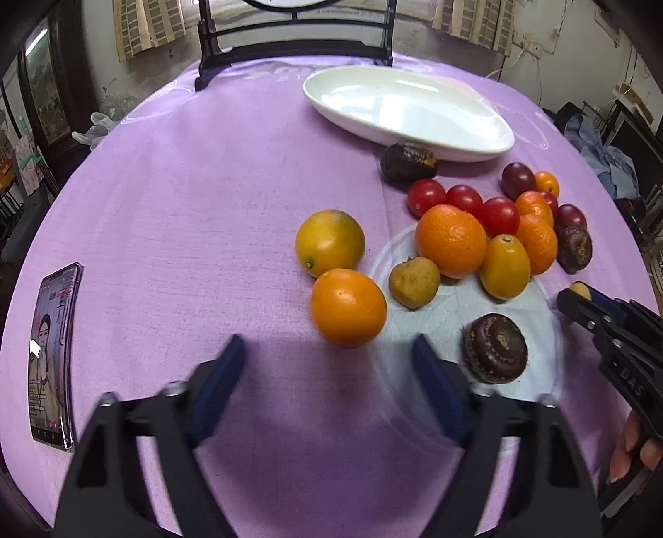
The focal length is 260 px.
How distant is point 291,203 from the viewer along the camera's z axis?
0.579 feet

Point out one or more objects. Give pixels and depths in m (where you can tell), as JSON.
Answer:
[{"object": "round orange fruit", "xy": [348, 306], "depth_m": 0.107}, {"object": "dark flat fruit", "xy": [495, 353], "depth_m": 0.104}, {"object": "phone", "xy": [52, 355]}]

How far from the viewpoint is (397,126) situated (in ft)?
0.770

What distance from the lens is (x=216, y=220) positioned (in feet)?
0.551

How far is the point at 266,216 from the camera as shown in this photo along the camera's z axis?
17.0cm

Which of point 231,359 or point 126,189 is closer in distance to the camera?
point 231,359

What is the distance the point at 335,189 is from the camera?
0.185 meters

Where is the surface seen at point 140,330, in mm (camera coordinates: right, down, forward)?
(-118, 36, 126)

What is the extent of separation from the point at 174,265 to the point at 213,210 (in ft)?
0.166

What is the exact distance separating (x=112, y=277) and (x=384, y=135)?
242 mm

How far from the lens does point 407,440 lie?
0.103 metres

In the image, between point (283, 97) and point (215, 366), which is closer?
point (215, 366)

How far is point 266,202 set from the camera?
17.7 centimetres

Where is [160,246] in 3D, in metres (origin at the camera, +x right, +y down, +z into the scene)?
(-0.122, -0.019, 0.156)

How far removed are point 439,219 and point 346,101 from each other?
0.229 meters

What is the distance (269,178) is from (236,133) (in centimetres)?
9.4

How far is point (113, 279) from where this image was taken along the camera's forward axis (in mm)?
142

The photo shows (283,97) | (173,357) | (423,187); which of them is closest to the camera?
(173,357)
